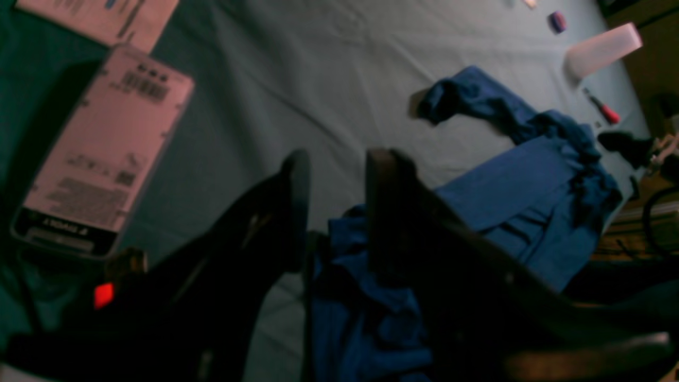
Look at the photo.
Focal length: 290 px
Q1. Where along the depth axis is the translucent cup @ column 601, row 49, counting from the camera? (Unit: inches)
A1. The camera is 24.4in from the translucent cup @ column 601, row 49.

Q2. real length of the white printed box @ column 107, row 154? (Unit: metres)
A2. 0.127m.

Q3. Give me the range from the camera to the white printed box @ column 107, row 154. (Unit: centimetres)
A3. About 16.3cm.

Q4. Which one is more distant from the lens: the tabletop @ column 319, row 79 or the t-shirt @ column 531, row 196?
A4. The t-shirt is more distant.

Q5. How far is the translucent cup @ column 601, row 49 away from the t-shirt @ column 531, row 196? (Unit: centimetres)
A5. Estimated: 46.8cm.

